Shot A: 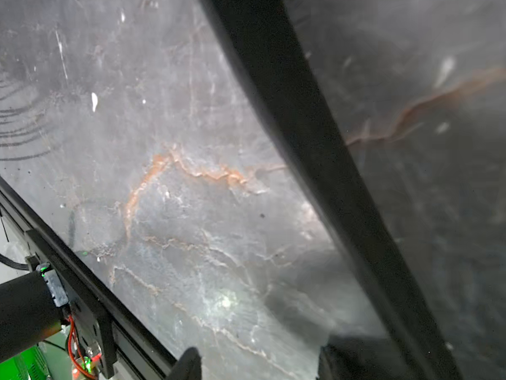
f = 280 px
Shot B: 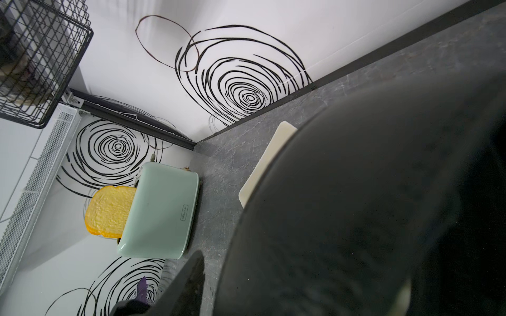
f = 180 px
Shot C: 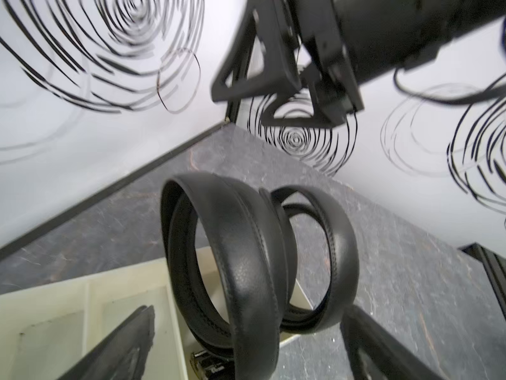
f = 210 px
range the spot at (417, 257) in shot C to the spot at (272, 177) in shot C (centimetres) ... 34.3
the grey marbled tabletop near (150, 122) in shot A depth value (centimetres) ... 12.1
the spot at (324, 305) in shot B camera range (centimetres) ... 6.0
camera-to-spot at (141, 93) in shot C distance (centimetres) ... 36.6
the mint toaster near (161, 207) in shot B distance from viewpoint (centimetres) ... 53.0
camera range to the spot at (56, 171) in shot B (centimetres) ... 53.9
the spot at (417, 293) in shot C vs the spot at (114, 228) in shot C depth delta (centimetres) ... 7.5
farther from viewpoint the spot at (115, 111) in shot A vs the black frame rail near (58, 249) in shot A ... black frame rail near (58, 249) in shot A
